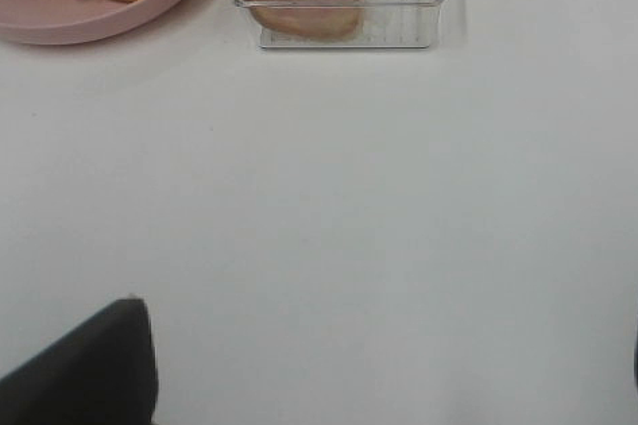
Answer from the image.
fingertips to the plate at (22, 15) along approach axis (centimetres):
37.1
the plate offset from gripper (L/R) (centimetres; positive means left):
+23.9
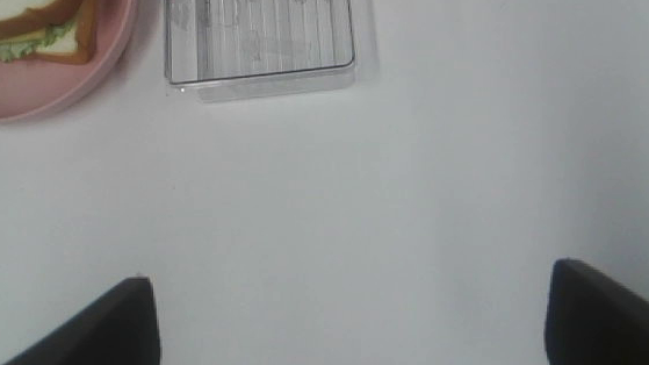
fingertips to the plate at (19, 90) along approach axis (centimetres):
32.2
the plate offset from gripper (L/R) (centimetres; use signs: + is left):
+23.0
